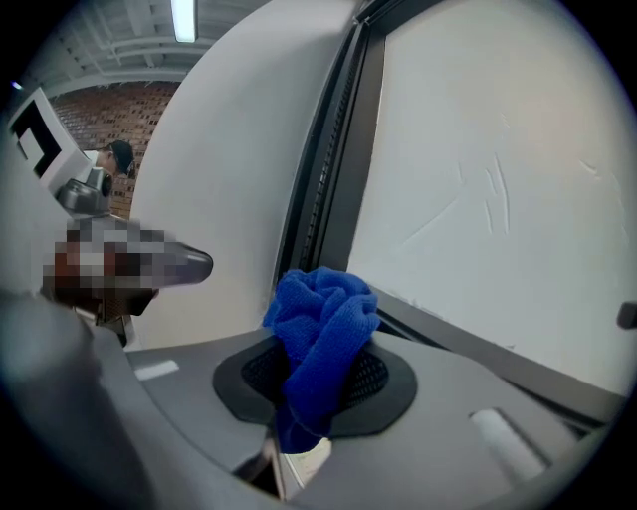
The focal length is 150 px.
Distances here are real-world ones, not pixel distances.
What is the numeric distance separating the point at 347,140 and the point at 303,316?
249mm

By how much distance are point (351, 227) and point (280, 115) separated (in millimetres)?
259

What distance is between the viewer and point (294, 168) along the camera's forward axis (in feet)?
0.860

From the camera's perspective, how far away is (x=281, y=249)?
25.9 centimetres

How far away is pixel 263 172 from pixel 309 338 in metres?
0.268

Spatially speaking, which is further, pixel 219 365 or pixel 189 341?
pixel 189 341

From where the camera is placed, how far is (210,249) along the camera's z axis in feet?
0.753

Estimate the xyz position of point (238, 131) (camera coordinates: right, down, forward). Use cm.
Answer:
(-14.1, -21.2, 20.5)

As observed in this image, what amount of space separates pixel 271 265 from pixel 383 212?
0.216m

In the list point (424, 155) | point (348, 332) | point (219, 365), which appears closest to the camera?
point (219, 365)

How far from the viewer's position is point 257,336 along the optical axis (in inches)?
3.02

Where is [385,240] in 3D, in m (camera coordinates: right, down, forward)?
(0.089, -0.016, 0.189)

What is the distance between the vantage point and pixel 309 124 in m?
0.252

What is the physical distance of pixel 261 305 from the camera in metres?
0.288

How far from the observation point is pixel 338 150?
0.196 m

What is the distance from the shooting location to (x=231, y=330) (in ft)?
0.885

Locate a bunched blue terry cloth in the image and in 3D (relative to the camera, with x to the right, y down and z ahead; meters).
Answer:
[323, 319], at (0.003, 0.037, 0.079)

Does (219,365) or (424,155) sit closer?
(219,365)
